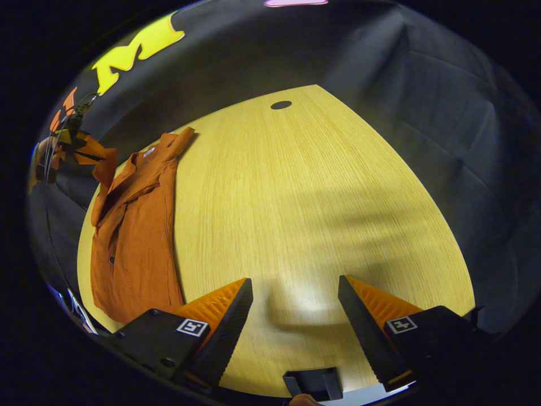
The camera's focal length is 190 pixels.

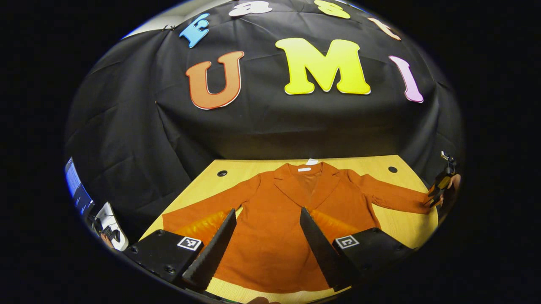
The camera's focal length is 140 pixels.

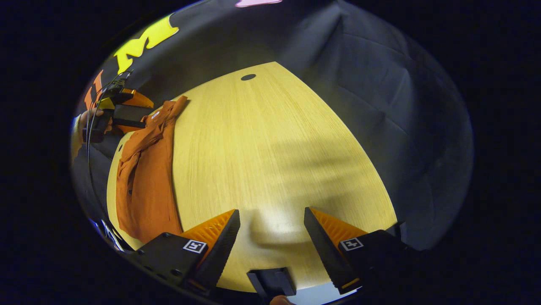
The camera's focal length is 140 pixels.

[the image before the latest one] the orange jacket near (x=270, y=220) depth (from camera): 34.2 centimeters
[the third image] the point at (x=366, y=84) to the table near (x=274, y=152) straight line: 53.0 centimeters
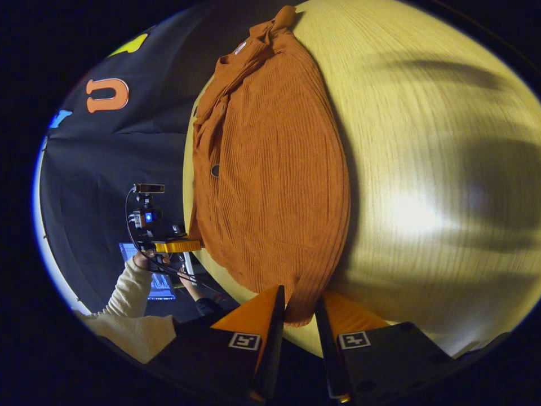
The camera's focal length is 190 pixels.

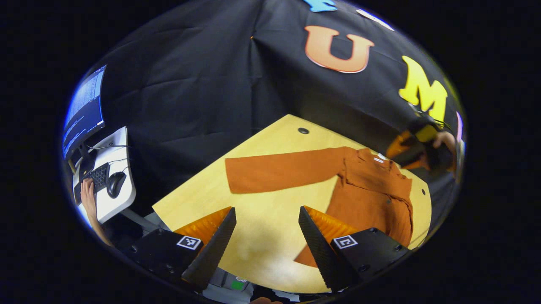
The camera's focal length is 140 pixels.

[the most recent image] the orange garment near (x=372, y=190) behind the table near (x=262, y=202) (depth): 4.9 centimeters
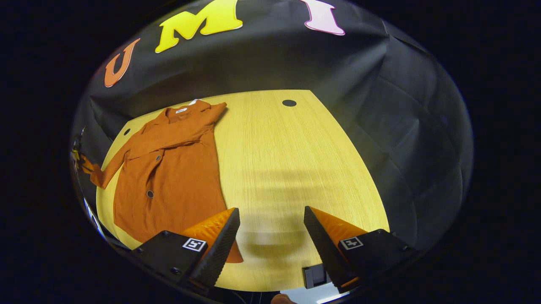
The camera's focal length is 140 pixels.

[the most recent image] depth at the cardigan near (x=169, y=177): 26.1 centimeters
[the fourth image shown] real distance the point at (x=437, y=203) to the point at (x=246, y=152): 18.9 centimeters
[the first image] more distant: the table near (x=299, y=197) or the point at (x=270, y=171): the point at (x=270, y=171)
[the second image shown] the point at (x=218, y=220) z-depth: 10.8 centimeters
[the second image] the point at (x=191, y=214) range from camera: 37.5 centimeters
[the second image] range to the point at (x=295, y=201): 39.6 centimeters
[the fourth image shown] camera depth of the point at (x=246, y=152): 20.0 centimeters
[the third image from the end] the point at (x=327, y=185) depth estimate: 11.6 centimeters
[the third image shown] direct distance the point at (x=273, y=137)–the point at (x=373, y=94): 49.7 centimeters
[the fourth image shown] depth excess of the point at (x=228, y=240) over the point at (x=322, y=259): 12.8 centimeters
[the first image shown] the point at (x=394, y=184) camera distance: 19.9 centimeters
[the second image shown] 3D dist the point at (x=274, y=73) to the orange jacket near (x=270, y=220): 56.7 centimeters
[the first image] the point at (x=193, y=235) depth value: 24.7 centimeters
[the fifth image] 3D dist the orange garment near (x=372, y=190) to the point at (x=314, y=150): 25.9 centimeters
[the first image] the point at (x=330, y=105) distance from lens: 35.5 centimeters
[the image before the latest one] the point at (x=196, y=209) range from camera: 23.1 centimeters
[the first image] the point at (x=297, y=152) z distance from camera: 28.3 centimeters
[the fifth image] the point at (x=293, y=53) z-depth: 43.3 centimeters
